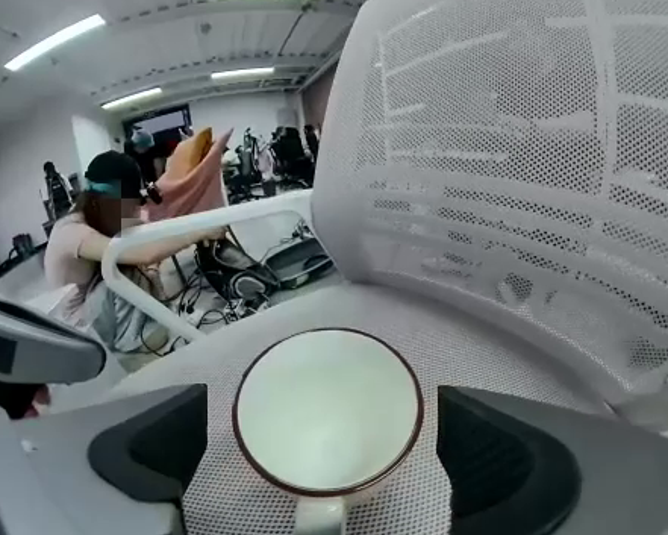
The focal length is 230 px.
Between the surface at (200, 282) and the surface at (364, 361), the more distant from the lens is the surface at (200, 282).
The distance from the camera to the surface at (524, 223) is 16.9 centimetres.
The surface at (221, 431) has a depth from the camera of 15.4 centimetres.
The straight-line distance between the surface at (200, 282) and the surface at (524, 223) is 138.8 centimetres.
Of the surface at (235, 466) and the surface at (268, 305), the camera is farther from the surface at (268, 305).
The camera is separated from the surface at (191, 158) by 120.4 centimetres.
